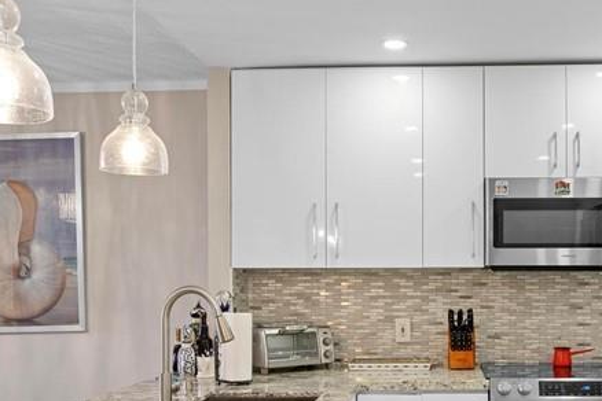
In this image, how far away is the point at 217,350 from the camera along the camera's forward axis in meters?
3.57

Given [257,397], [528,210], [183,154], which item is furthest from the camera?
[183,154]

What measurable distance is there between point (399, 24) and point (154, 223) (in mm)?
2236

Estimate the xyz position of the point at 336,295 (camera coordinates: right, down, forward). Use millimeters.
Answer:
(186, 495, 4170)

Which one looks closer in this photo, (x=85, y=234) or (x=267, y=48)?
(x=267, y=48)

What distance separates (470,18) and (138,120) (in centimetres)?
139

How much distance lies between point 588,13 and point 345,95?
1217 millimetres

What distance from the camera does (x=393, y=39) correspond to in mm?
3559

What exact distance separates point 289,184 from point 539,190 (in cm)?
117

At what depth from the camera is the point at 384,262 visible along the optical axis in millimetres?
3827

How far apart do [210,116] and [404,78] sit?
3.12 ft

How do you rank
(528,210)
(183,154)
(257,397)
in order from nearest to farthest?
(257,397) < (528,210) < (183,154)

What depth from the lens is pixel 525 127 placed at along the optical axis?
3.78 metres

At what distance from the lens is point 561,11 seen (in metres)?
3.16

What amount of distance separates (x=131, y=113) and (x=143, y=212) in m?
2.37

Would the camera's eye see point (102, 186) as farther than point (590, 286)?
Yes

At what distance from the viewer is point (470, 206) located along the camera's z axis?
3768 mm

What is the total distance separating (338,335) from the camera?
4141 millimetres

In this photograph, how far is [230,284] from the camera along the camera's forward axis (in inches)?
156

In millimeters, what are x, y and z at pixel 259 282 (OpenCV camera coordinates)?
(-206, 428, 4234)

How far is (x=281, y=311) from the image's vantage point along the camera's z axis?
165 inches

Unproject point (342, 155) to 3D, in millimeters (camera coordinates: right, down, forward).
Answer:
(209, -202, 3910)

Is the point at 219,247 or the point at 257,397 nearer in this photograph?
the point at 257,397
